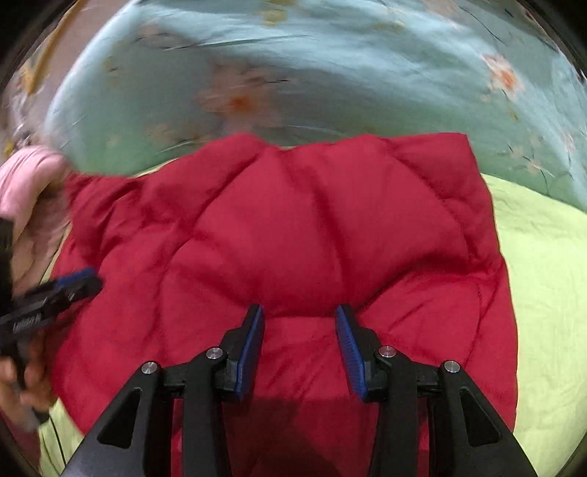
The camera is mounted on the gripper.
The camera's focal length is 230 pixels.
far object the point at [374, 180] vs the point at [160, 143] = The point at [160, 143].
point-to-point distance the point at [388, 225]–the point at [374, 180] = 0.032m.
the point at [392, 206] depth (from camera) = 0.137m.
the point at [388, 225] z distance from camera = 0.135m.
